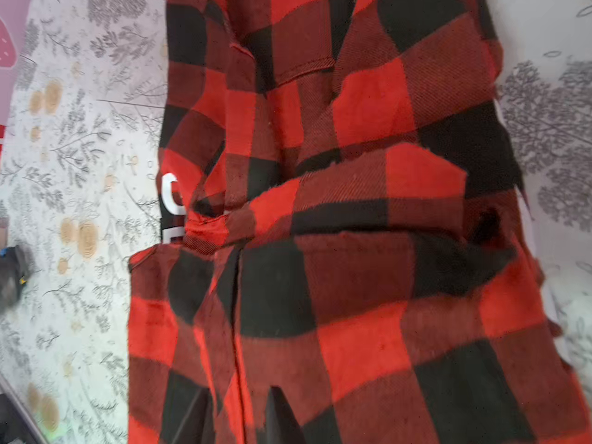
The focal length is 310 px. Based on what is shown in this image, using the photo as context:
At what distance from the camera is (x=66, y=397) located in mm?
301

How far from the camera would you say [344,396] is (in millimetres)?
143

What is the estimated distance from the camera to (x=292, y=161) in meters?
0.212

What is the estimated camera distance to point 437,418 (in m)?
0.144

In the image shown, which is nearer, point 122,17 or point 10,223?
point 122,17

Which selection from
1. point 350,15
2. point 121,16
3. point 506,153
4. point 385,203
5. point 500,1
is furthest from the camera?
point 121,16

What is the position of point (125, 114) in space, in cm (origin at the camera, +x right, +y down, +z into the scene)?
(-17.1, -10.1, 28.7)

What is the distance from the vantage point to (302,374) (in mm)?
138

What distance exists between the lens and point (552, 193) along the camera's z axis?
0.562 feet

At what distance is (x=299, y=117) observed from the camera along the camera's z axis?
0.213 metres

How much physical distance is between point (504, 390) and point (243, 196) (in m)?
0.158

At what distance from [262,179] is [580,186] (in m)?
0.155

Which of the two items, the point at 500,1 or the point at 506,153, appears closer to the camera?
the point at 506,153

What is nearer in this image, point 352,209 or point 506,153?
point 352,209

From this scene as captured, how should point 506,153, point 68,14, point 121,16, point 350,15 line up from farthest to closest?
point 68,14
point 121,16
point 350,15
point 506,153

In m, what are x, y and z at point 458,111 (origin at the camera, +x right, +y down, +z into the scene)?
(0.074, -0.049, 0.166)

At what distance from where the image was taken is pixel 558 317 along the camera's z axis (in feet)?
0.549

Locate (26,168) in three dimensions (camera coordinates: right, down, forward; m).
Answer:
(-0.356, -0.067, 0.355)

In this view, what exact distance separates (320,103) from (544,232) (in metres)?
0.132

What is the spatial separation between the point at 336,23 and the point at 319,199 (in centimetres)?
13.2

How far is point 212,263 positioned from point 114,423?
0.224 metres

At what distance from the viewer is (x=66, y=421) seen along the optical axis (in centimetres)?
29.9

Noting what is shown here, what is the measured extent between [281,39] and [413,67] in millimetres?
97
